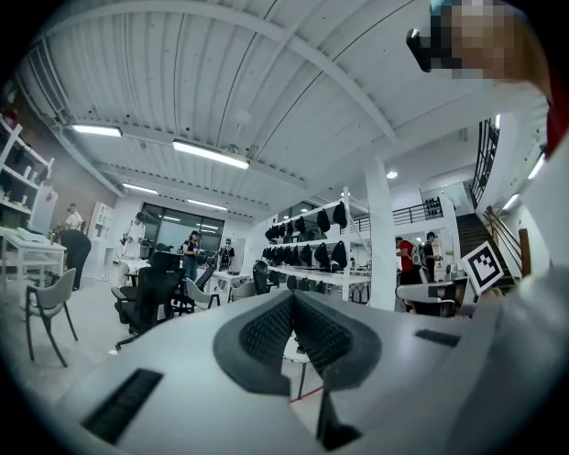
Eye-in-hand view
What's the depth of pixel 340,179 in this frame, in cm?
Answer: 223.5
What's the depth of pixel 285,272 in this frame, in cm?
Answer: 209.4
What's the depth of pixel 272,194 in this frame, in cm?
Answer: 381.8
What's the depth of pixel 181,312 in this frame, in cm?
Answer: 175.6
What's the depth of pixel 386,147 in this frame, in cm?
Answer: 146.4
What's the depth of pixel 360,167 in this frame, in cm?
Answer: 187.7
